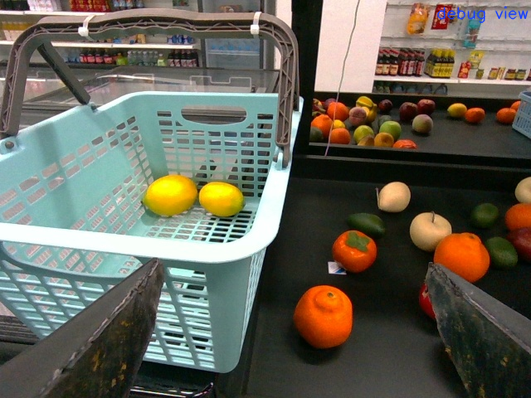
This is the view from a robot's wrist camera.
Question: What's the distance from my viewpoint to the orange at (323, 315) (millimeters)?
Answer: 490 mm

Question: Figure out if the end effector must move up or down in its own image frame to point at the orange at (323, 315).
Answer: down

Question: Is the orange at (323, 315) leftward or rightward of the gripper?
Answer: right

